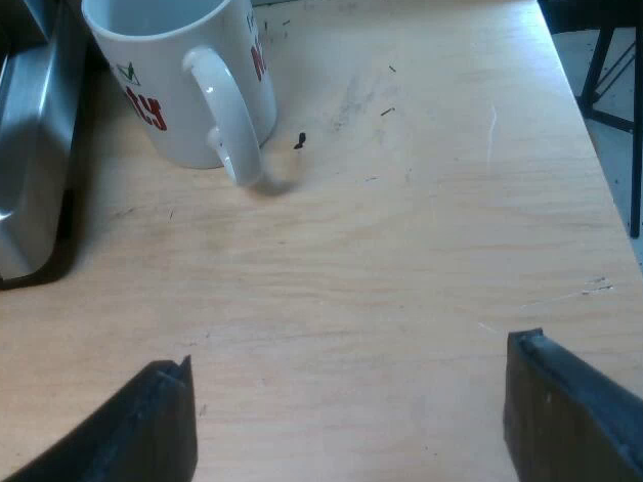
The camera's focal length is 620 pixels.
The depth of pixel [584, 179] is 33.4 centimetres.
Measured in 3D, the distance from the white mug seen at [164, 86] to pixel [15, 66] is 10.5 centimetres.
The image puts the white mug seen at [164, 86] at a depth of 31.7 centimetres.
The distance from the camera to pixel [558, 113] exceeds that to pixel [563, 247] by 5.0 centimetres.
Pixel [563, 247] and pixel [558, 113] are 9.3 centimetres apart.
